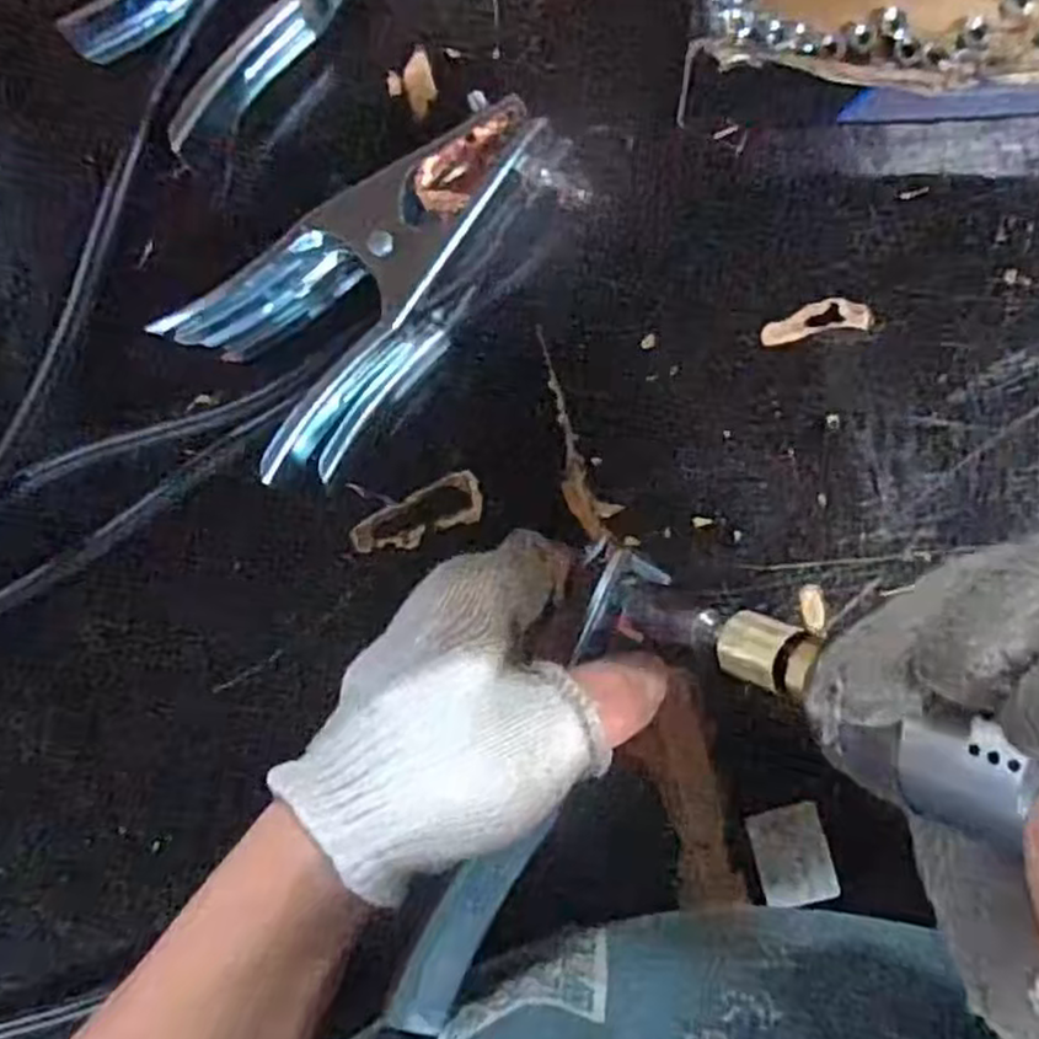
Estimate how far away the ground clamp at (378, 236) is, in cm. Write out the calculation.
Edges: (179, 345), (523, 102)
Actual size ≈ 16.7 cm
Apparent size = √((523 - 179)² + (345 - 102)²) = 421 px
Focal length ≈ 890 px
Distance = focal length · actual size / apparent size = 890 · 16.7 / 421 = 35.3 cm
